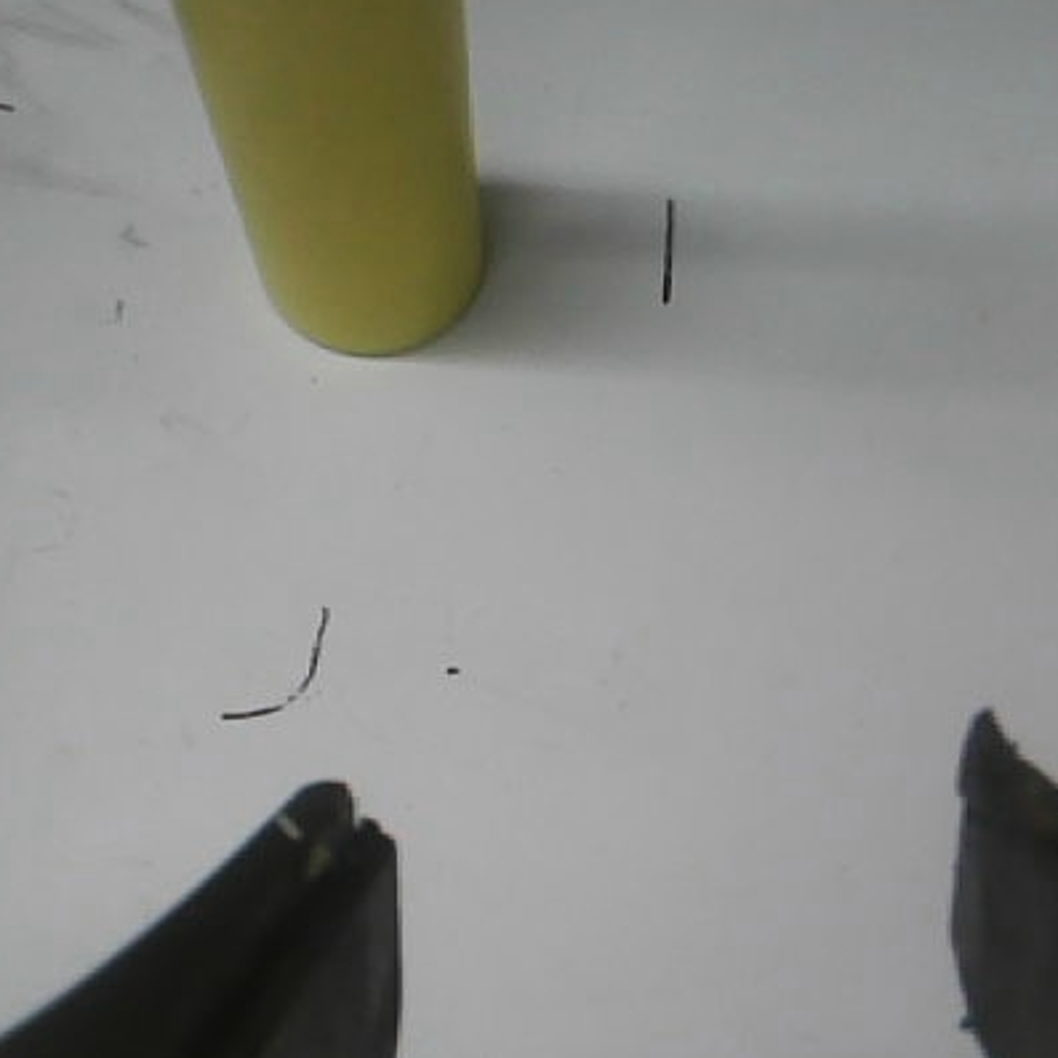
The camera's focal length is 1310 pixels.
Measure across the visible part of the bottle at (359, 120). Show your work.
Actual size ≈ 6.0 cm
Endpoints: (215, 132), (470, 112)
Apparent size = √((470 − 215)² + (132 − 112)²) = 256 px
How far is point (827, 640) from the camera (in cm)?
34.2
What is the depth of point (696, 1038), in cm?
29.6
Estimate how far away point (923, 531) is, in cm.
35.8
